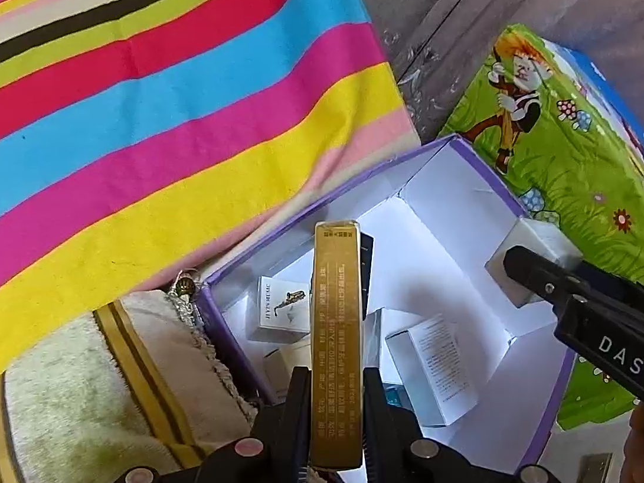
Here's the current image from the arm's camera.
Quick check: the white box at pixel <425, 353> wider than 3 cm?
Answer: yes
Quick one: depth of the white box at pixel <425, 353>?
Answer: 26.2 cm
The white box at pixel <425, 353> from the striped cloth at pixel <110, 74>, distance?
Answer: 31.9 cm
